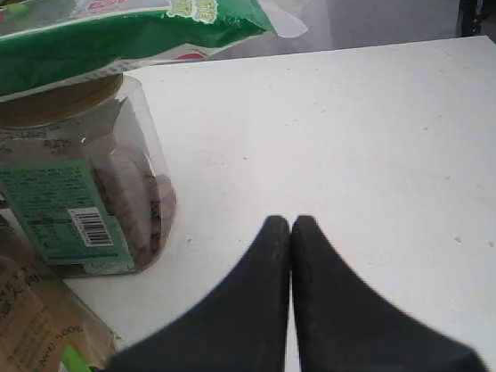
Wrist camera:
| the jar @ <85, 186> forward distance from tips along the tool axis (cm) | 16.8 |
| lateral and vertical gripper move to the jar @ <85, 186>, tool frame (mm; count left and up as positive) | 133, -52 |
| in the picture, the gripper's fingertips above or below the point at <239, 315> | above |
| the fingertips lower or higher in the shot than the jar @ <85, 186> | lower |
